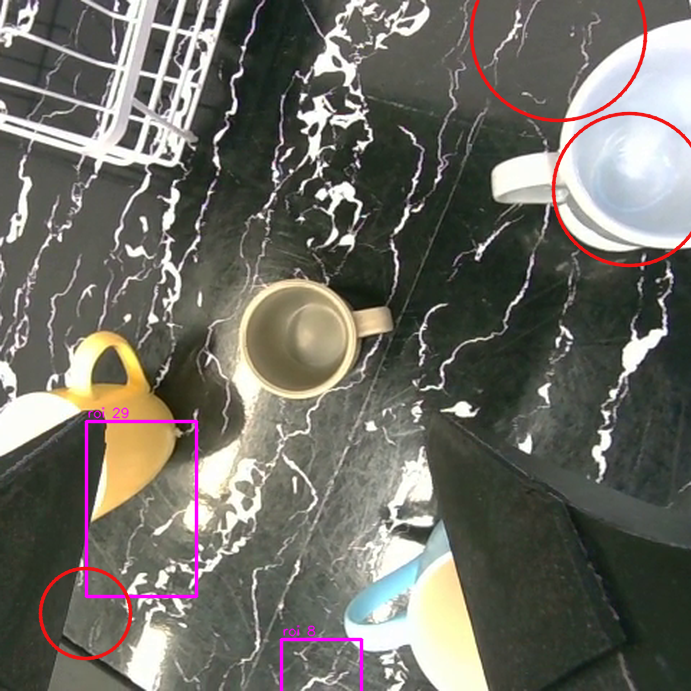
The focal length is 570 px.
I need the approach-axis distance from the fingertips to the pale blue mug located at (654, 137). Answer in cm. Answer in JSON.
{"estimate_cm": 17.1}
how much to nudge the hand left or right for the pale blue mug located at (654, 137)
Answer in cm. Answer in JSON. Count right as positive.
{"right_cm": 18.8}
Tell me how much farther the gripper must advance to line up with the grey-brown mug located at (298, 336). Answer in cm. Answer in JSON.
{"estimate_cm": 16.3}
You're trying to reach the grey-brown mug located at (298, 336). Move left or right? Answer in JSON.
{"estimate": "right"}
